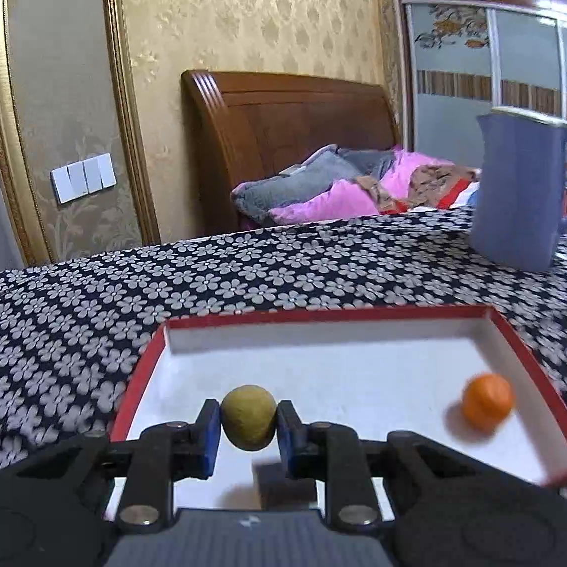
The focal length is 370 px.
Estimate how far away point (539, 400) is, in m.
0.226
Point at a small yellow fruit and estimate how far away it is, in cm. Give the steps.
Location: (248, 408)
Endpoints: (248, 385), (248, 450)
Apparent span = 450 - 385 = 65 px
Physical span: about 2.5 cm
Distance = focal length * physical span / apparent span = 370 * 2.5 / 65 = 14.2 cm
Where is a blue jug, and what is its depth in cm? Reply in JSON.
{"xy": [519, 224], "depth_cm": 41.5}
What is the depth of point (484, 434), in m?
0.229
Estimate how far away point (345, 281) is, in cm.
43.9
